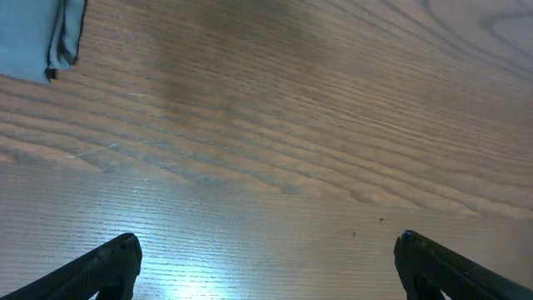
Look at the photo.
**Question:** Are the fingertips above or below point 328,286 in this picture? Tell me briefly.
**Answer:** In the picture, the fingertips are above point 328,286.

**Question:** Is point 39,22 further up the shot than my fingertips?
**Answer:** Yes.

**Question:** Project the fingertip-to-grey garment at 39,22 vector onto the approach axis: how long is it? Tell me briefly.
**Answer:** 14.6 cm forward.

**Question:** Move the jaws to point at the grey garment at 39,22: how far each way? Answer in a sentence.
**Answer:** Slide 16.7 cm left and 7.0 cm up.

